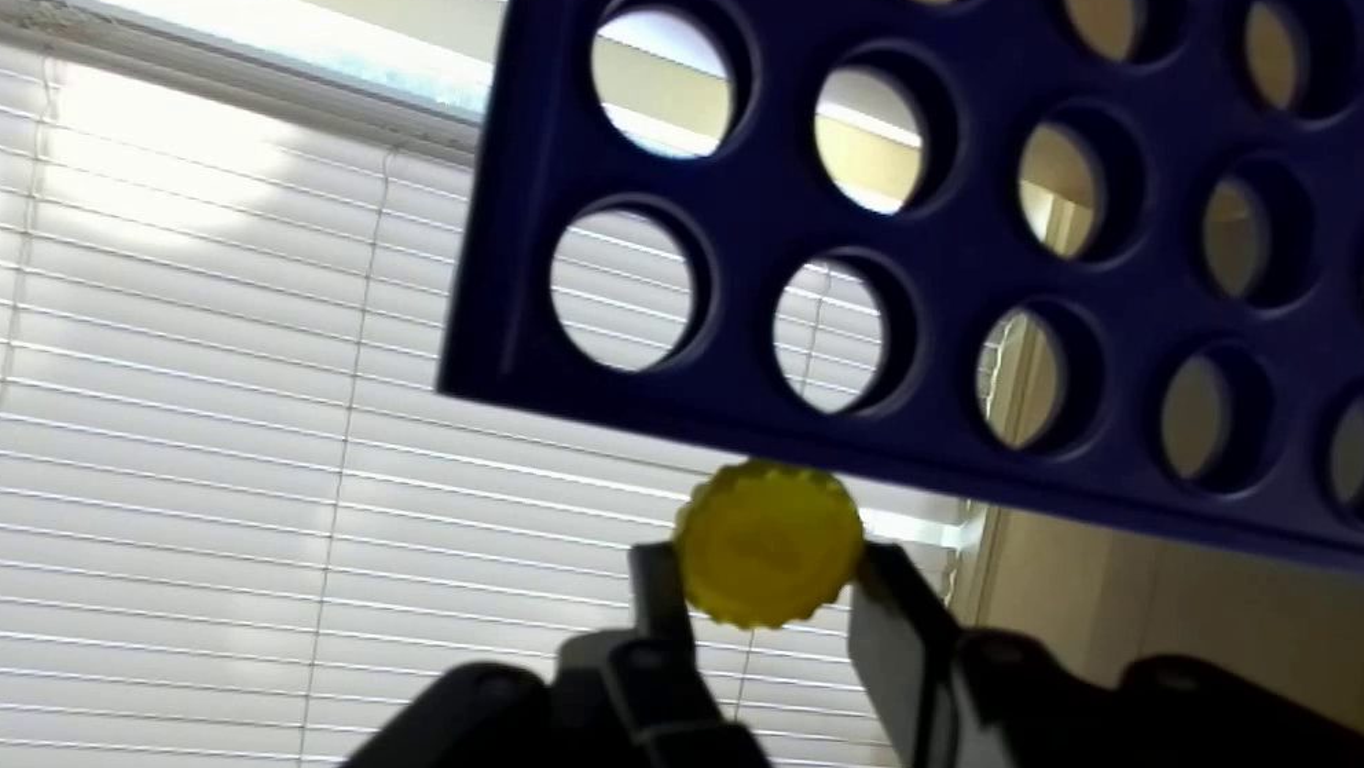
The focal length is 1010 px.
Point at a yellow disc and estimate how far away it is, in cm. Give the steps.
Pixel: (770, 538)
Edges: (679, 564), (859, 519)
Size in the image = √((859 - 679)² + (564 - 519)²) = 186 px
Real size ≈ 3.0 cm
Distance from the camera = focal length × real size / size in the image = 1010 × 3.0 / 186 = 16.3 cm
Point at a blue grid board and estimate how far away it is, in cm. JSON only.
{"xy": [990, 59], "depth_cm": 15.9}
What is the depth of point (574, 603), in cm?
72.5
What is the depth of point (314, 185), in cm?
63.9
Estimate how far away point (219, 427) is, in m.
0.634
